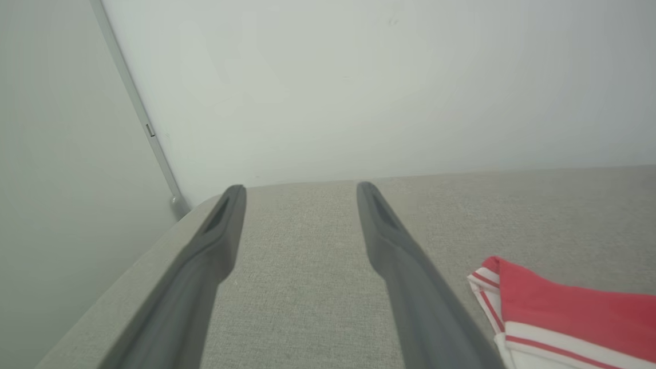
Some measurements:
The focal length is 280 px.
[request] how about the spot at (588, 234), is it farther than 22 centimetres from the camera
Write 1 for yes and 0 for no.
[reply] 1
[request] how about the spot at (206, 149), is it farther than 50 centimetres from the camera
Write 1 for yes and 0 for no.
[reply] 1
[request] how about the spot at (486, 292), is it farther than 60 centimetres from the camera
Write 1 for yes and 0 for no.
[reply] 0
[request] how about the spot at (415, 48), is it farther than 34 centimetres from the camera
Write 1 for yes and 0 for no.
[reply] 1
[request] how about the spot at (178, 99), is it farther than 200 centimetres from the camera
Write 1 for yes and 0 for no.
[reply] 0
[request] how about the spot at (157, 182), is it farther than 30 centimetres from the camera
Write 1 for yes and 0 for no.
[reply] 1
